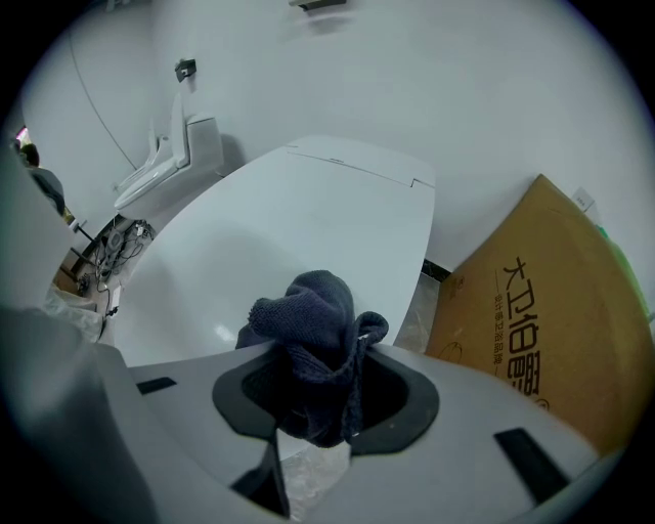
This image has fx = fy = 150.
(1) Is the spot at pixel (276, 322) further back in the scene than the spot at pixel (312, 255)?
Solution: Nope.
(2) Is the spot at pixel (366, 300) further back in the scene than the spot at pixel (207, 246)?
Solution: Nope.
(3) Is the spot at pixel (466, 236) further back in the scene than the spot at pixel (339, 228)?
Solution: Yep.
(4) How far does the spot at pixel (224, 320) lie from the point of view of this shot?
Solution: About 121 mm.
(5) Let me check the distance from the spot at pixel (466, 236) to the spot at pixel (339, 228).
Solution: About 629 mm.
